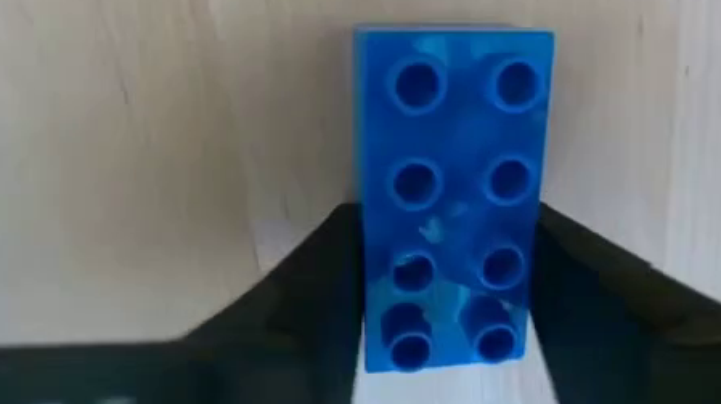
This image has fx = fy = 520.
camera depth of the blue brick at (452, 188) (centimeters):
9.1
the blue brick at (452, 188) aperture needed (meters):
0.032
